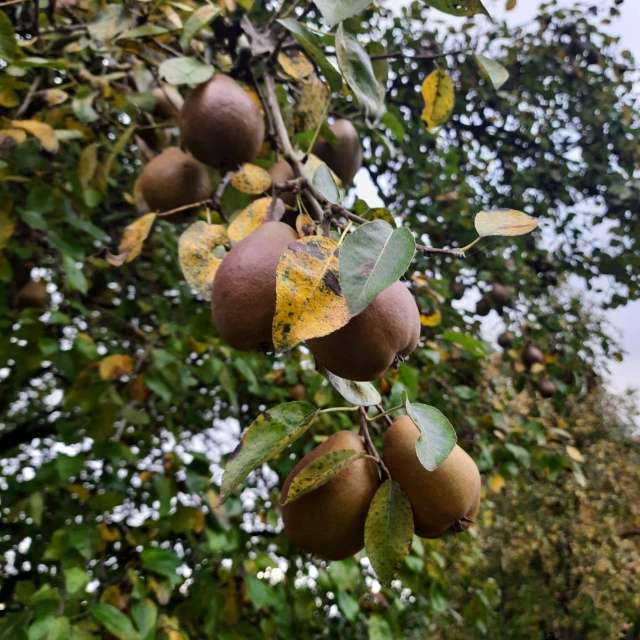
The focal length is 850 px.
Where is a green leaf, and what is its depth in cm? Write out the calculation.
Pixel: (265, 441)
Endpoints: (219, 498), (308, 403)
Apparent size = √((308 - 219)² + (498 - 403)²) = 130 px
True size ≈ 7.3 cm
Distance from the camera = focal length × true size / apparent size = 850 × 7.3 / 130 = 47.7 cm
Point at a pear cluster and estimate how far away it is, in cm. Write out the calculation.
Pixel: (360, 485)
Endpoints: (282, 513), (479, 473)
Apparent size = √((479 - 282)² + (513 - 473)²) = 201 px
True size ≈ 12.5 cm
Distance from the camera = focal length × true size / apparent size = 850 × 12.5 / 201 = 52.9 cm
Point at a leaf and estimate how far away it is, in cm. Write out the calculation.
Pixel: (308, 292)
Endpoints: (291, 348), (317, 235)
Apparent size = √((317 - 291)² + (348 - 235)²) = 116 px
True size ≈ 6.1 cm
Distance from the camera = focal length × true size / apparent size = 850 × 6.1 / 116 = 44.7 cm
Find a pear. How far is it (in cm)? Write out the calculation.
Pixel: (249, 287)
Endpoints: (234, 347), (267, 222)
Apparent size = √((267 - 234)² + (347 - 222)²) = 129 px
True size ≈ 7.7 cm
Distance from the camera = focal length × true size / apparent size = 850 × 7.7 / 129 = 50.7 cm
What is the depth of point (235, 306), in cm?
50.1
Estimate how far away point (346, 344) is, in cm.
47.0
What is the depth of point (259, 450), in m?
0.472
